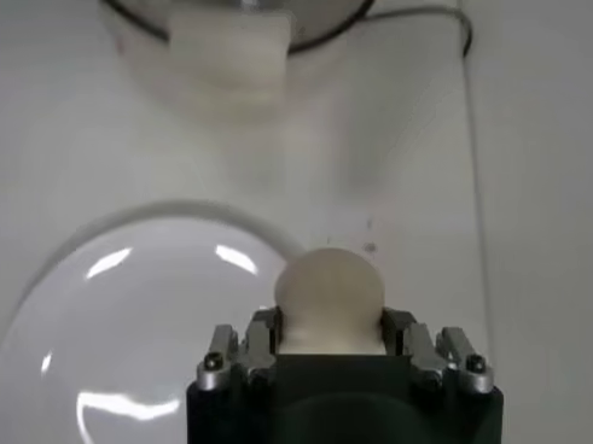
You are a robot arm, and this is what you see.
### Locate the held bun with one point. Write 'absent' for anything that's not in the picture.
[329, 296]

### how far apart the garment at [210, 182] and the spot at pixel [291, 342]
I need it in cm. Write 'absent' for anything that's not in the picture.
absent

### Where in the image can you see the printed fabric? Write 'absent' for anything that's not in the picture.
absent

